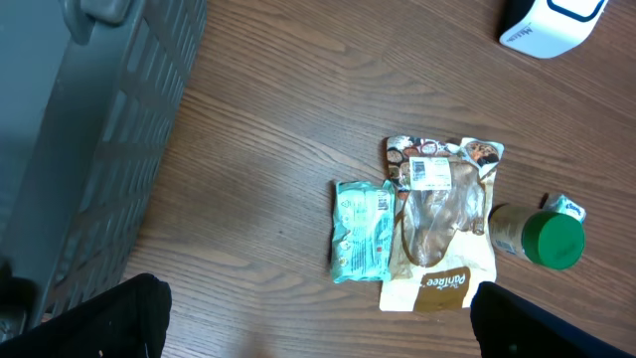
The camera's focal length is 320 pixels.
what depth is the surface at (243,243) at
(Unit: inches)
Roughly 15 in
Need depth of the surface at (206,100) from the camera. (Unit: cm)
Roughly 36 cm
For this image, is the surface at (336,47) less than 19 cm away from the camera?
No
